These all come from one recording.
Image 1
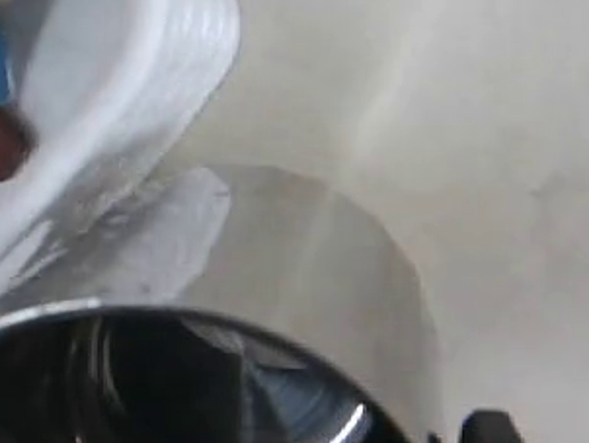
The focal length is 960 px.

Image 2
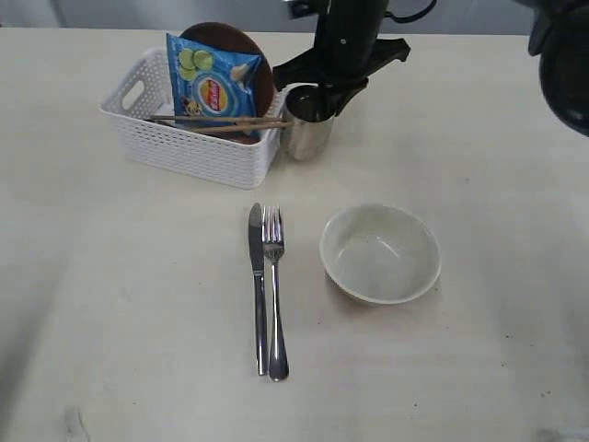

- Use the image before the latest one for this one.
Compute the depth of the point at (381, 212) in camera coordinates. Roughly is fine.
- 185mm
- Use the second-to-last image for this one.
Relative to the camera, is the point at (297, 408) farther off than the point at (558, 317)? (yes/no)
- No
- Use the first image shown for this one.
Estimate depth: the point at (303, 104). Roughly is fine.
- 185mm
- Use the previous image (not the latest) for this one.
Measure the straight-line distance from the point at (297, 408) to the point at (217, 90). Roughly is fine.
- 67mm
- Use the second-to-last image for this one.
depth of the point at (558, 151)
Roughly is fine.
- 179mm
